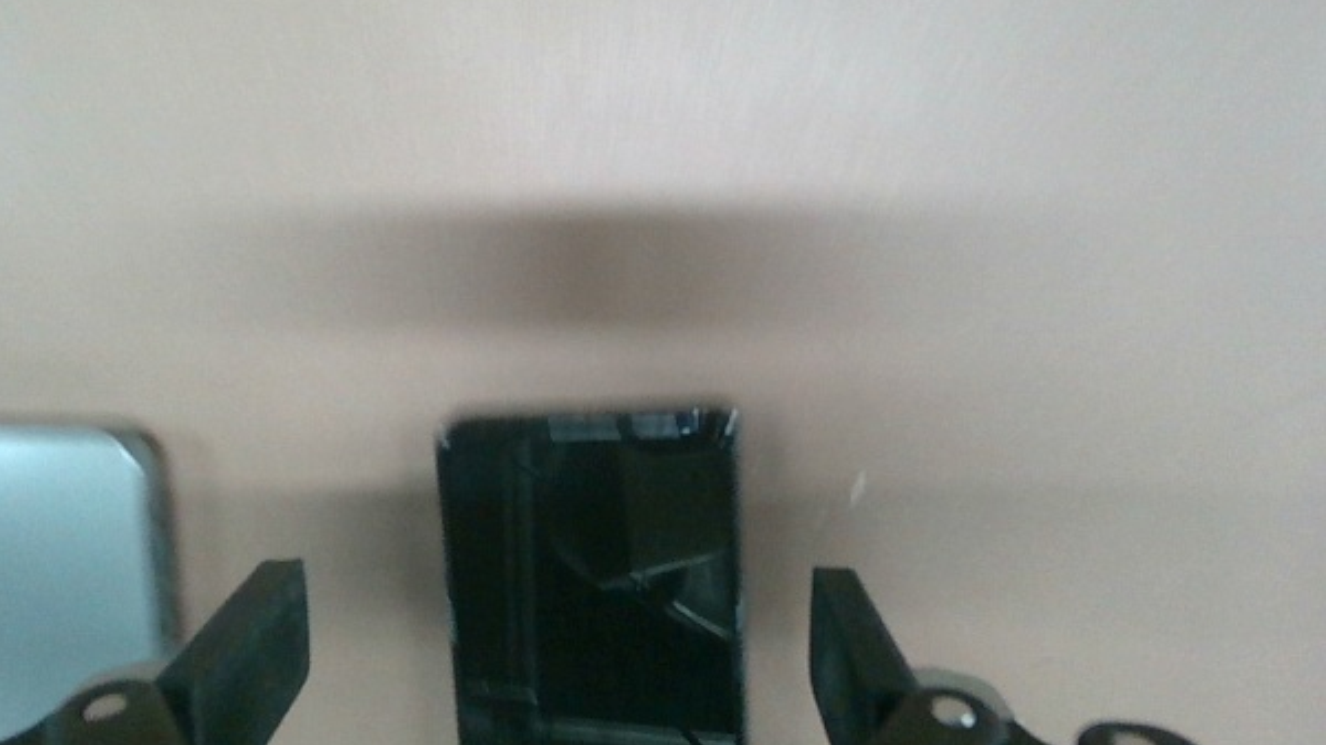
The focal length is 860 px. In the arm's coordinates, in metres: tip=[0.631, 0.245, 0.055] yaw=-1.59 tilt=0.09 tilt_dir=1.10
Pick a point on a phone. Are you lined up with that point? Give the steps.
Phone: at (586, 520)
Spot straight below the gripper: (592, 506)
Offset right in the image: about -0.001 m
Offset up in the image: about -0.003 m
Image right, in the arm's axes = (cos(yaw), sin(yaw)) = (cos(-1.59), sin(-1.59)) = (-0.019, -1.000)
Image up, in the arm's axes = (-sin(yaw), cos(yaw)) = (1.000, -0.019)
Move = offset right * image right + offset up * image up = -0.001 * (-0.019, -1.000) + (-0.003) * (1.000, -0.019) = (-0.003, 0.001) m
Target = tip + move = (0.631, 0.245) + (-0.003, 0.001) = (0.628, 0.246) m
Length of the move = sqrt((-0.003)^2 + 0.001^2) = 0.003 m
Lined up (within 0.02 m)? 0.003 < 0.02, so yes
